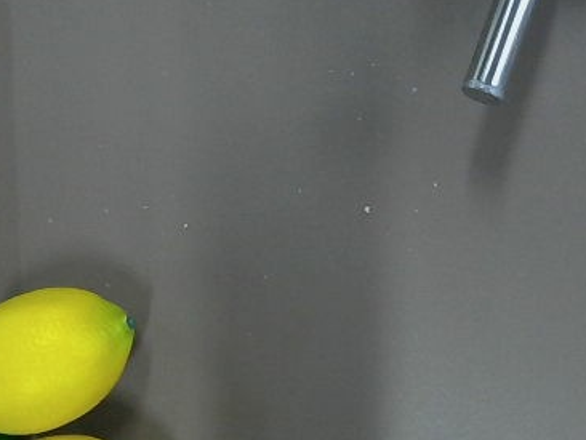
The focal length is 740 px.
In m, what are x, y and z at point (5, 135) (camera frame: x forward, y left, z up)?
(0.428, 0.159, 0.047)

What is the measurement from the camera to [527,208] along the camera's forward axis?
0.360 meters

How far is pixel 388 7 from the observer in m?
0.378

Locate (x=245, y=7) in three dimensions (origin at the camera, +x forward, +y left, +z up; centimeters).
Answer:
(39.6, 2.5, 11.4)

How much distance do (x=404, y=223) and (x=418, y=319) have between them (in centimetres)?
4.9

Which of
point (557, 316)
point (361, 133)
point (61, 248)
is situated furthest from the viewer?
point (61, 248)

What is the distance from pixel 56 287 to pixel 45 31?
142 mm

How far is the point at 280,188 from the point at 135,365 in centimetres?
12.3

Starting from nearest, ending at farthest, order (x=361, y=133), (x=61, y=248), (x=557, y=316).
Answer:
(x=557, y=316), (x=361, y=133), (x=61, y=248)

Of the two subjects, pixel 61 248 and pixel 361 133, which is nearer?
pixel 361 133

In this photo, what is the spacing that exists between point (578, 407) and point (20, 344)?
268mm

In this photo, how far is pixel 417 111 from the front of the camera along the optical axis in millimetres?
374

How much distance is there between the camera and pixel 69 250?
0.418m

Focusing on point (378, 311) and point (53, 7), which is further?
point (53, 7)

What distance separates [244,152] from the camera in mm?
395

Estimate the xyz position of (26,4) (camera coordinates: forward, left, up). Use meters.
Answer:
(0.426, 0.148, 0.121)

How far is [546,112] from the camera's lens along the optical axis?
1.176 feet

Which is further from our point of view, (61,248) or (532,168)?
(61,248)

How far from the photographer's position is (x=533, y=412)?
35.9 centimetres

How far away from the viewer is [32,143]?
1.391 feet

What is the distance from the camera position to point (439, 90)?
1.218 feet

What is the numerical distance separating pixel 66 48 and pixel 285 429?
9.38 inches

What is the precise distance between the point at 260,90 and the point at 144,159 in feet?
0.240
